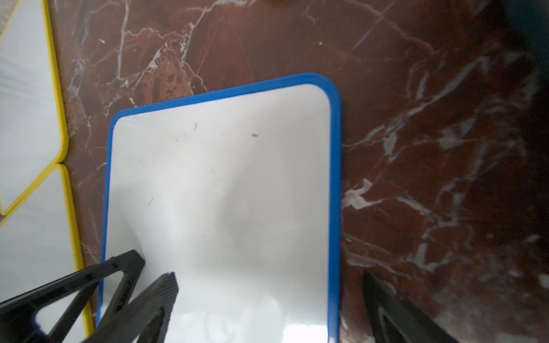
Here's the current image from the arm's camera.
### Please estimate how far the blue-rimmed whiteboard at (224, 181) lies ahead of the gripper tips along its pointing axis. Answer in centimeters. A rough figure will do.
5 cm forward.

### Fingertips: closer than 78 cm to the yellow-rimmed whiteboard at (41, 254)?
yes

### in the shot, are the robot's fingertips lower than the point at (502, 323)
No.

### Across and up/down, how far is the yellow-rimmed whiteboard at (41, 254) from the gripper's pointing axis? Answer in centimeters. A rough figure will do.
It's 29 cm to the left and 10 cm down in the gripper's frame.

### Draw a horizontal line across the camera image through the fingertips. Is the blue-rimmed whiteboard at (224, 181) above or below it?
In the camera image, the blue-rimmed whiteboard at (224, 181) is above the fingertips.

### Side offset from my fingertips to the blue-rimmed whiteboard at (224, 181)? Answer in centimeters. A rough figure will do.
Roughly 3 cm to the left.

